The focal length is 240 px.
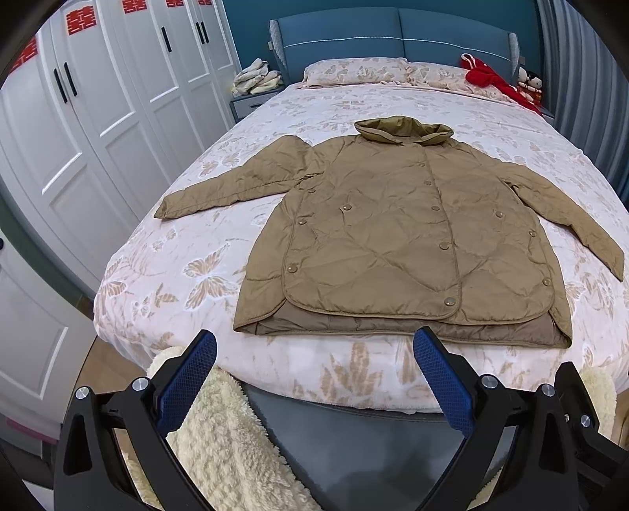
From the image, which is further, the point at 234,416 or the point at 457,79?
the point at 457,79

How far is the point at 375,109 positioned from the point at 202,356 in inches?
40.33

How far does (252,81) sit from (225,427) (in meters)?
2.120

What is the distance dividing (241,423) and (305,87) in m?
1.665

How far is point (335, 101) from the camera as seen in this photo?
37.82 inches

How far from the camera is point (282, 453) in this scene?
234mm

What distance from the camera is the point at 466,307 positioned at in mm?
247

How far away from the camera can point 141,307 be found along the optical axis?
36.1cm

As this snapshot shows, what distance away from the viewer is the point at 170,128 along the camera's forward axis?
1.142m

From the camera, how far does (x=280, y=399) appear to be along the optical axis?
0.923ft

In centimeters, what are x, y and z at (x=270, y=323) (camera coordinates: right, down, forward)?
(-5.9, 7.5, 30.0)

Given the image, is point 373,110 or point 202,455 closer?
point 202,455

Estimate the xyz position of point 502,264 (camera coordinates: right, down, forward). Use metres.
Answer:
(0.262, 0.000, 0.271)

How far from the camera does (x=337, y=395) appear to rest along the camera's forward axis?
26.3 centimetres

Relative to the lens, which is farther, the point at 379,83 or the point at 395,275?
the point at 379,83

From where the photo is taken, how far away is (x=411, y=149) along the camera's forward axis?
50.9 centimetres

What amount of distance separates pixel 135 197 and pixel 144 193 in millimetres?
73

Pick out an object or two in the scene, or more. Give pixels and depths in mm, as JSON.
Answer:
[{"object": "jacket", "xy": [409, 236], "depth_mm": 327}, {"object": "bed", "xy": [354, 366], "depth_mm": 270}]
